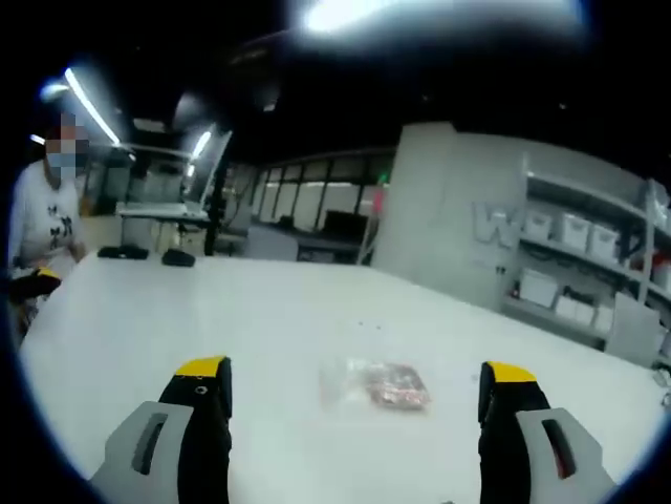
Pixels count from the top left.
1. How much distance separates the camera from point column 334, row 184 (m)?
4.57 m.
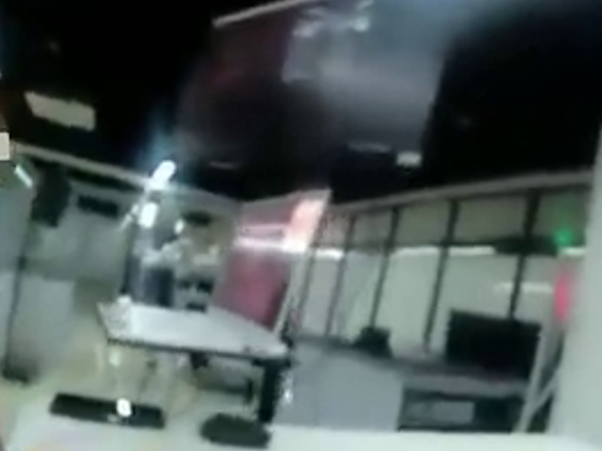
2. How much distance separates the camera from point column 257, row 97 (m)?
0.90 m.
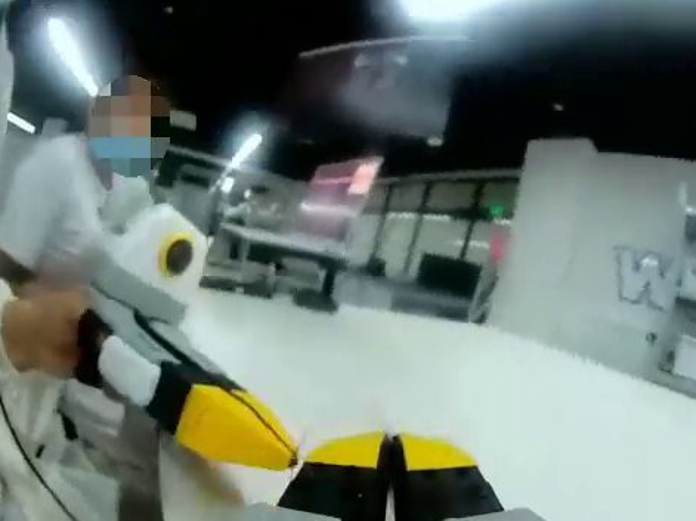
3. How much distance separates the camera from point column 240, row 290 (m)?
0.62 m.
